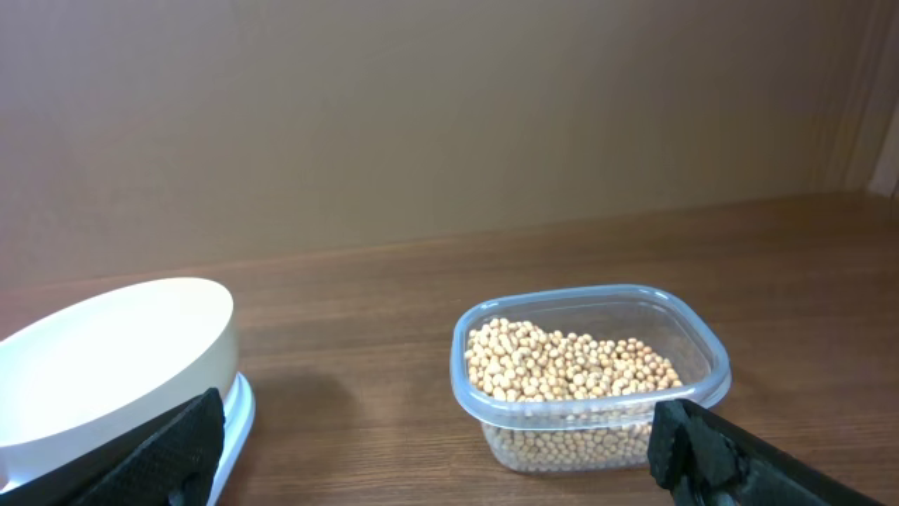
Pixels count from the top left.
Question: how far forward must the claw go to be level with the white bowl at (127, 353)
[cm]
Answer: 22.5 cm forward.

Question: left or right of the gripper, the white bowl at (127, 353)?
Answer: Hmm, left.

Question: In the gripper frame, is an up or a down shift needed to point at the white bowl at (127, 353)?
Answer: Go down.

